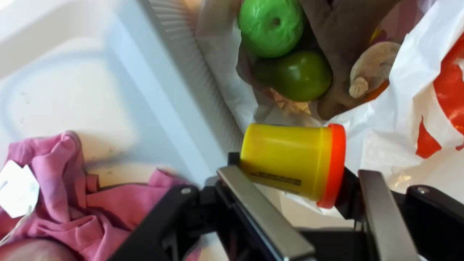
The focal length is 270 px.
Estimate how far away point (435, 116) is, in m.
0.24
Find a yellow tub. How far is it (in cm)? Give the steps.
Position in the image: (282, 155)
Endpoints: (240, 159), (344, 167)
Apparent span = √((344 − 240)² + (167 − 159)²) = 104 px
Actual span ≈ 5.2 cm
Depth = focal length × actual span / apparent span = 270 × 5.2 / 104 = 13.5 cm
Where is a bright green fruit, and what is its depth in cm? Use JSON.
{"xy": [271, 27], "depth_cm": 29.1}
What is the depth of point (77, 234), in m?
0.22
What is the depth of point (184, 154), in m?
0.24
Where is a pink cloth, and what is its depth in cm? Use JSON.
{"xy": [105, 207], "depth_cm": 24.4}
